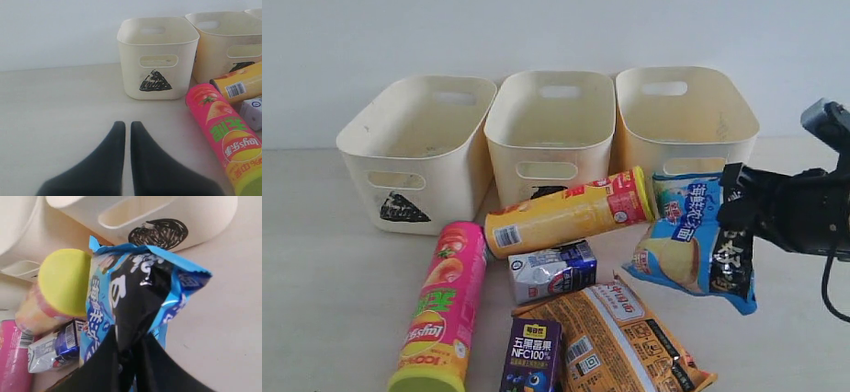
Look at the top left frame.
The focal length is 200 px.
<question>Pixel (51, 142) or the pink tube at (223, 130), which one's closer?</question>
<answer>The pink tube at (223, 130) is the nearer one.</answer>
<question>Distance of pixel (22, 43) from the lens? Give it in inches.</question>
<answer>Depth: 24.1 inches.</answer>
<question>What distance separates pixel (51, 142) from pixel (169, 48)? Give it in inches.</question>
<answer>Somewhere around 11.2 inches.</answer>
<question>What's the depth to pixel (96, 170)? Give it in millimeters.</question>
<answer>It's about 64 millimeters away.</answer>
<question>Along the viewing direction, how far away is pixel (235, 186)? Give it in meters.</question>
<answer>Estimated at 0.256 meters.</answer>
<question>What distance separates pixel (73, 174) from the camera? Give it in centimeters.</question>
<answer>Looks like 6.2 centimeters.</answer>
